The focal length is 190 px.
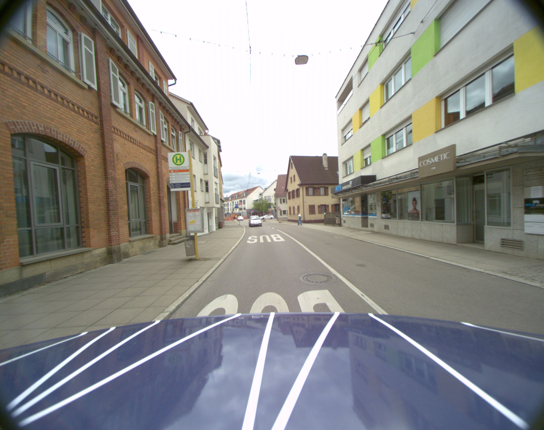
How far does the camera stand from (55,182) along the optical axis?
5.28 metres

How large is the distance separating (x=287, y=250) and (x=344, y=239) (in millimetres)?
4036

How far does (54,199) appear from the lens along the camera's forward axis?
522cm

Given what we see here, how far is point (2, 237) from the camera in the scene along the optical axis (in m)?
3.98

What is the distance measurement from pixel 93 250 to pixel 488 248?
12562 millimetres

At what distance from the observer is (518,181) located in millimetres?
5242

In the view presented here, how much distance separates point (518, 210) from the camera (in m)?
5.28

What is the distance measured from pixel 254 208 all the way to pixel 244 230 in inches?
2079

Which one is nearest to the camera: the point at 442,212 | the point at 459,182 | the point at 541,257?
the point at 541,257

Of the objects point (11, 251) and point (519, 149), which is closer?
point (11, 251)

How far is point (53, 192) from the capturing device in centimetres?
523

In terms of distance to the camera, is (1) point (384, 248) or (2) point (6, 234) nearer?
(2) point (6, 234)

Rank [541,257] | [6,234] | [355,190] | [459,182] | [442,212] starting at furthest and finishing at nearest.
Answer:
[442,212], [355,190], [459,182], [541,257], [6,234]

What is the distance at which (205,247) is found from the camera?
10515 mm

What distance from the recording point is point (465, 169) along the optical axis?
18.6 feet

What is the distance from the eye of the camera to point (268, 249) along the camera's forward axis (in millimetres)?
9317

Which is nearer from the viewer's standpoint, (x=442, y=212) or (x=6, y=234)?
(x=6, y=234)

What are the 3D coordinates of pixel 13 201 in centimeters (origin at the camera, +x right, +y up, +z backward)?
(-599, 37, -441)

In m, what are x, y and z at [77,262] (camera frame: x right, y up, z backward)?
(-5.70, -1.33, -5.56)

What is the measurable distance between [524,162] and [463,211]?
326 centimetres

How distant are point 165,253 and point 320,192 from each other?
2379 cm

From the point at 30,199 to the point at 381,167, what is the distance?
47.6 ft

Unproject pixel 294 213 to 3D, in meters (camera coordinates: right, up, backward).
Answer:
(3.61, 0.59, -32.62)
